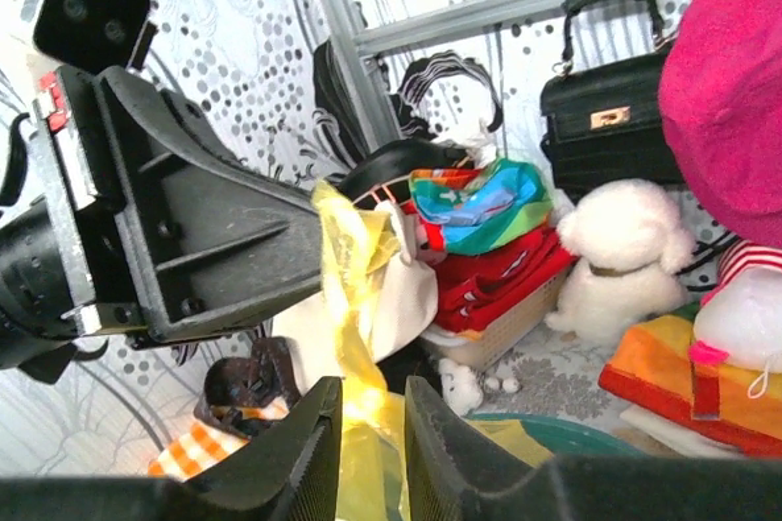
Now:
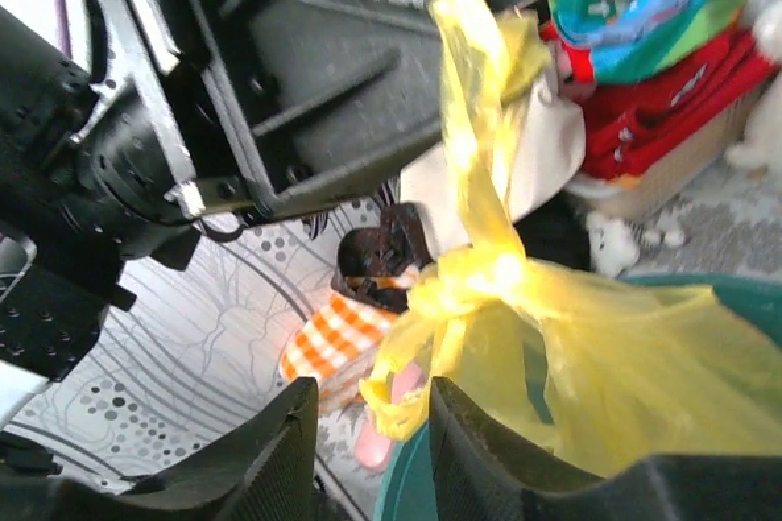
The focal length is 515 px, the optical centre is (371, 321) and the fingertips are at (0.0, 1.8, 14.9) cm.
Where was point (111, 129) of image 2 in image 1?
[9, 247]
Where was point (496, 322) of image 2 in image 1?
[362, 445]
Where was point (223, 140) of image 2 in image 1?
[125, 271]
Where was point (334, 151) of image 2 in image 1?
[226, 291]
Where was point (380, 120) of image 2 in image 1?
[268, 271]
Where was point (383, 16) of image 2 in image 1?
[276, 194]
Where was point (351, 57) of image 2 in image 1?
[248, 220]
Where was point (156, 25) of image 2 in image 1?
[79, 170]
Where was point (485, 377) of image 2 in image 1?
[351, 498]
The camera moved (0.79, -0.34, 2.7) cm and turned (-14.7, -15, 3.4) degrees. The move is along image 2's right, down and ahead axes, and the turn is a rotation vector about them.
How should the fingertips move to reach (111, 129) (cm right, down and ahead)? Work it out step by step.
Same point in image 1: (9, 247)
Lens distortion: small
With the camera's turn undone = (9, 247) rotated by (14.7, 15, -3.4) degrees = (161, 141)
Disparity in x = 161 - 111 = 50 px
Pixels from centre = 161 - 371 = -210 px
Depth = (focal length * move right - pixels from centre * move ahead) / disparity = (515 * 0.79 - (-210) * 2.7) / 50 = (406.85 - (-567)) / 50 = 973.85 / 50 = 19.5 cm
Right of the camera ~ -10.0 cm
Down from the camera ~ -7.4 cm
Offset = (right, down, depth) - fingertips = (-10.0, -7.4, 19.5) - (0.0, 1.8, 14.9) = (-10.0, -9.2, 4.6) cm
Is that point where the fingertips would close? no
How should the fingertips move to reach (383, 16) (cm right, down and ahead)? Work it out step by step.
Same point in image 1: (276, 194)
Lens distortion: small, but there's too little parallax to triangulate reliably
Depth by eye ~ 14.1 cm
Right of the camera ~ 0.3 cm
Down from the camera ~ -8.5 cm
Offset = (right, down, depth) - fingertips = (0.3, -8.5, 14.1) - (0.0, 1.8, 14.9) = (0.3, -10.3, -0.8) cm
Is that point where the fingertips would close? no
